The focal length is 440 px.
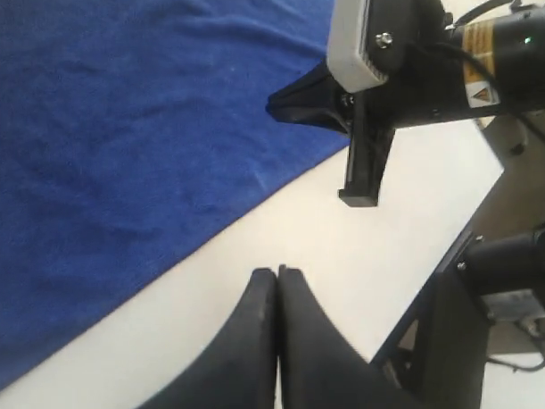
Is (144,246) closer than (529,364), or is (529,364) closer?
(144,246)

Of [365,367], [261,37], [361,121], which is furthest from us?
[261,37]

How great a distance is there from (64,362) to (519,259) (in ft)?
1.66

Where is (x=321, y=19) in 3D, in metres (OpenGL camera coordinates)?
(0.063, 0.236, -0.552)

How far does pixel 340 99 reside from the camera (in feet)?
0.90

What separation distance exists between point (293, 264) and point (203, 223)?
9.3 centimetres

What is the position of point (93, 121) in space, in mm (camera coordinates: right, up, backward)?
(-130, 60, -316)

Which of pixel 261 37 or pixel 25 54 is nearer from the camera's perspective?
pixel 25 54

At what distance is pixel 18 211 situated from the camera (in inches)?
10.58

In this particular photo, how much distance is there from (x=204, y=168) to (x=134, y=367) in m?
0.16

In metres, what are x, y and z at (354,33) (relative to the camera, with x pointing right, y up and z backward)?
(0.038, 0.080, -0.202)

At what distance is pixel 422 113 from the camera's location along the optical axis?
0.833ft

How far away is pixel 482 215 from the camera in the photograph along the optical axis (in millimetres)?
658

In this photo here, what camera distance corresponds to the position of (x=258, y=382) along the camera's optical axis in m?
0.07

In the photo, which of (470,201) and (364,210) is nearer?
(364,210)

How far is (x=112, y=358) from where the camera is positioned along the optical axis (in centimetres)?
27.8

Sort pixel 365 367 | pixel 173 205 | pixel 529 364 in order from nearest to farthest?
1. pixel 365 367
2. pixel 173 205
3. pixel 529 364

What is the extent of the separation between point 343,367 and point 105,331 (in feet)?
0.80

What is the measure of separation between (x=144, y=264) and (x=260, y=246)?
105mm

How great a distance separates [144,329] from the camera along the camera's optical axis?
29.4 cm

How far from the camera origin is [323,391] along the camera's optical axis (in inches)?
2.60

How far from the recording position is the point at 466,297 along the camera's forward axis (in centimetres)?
58.4
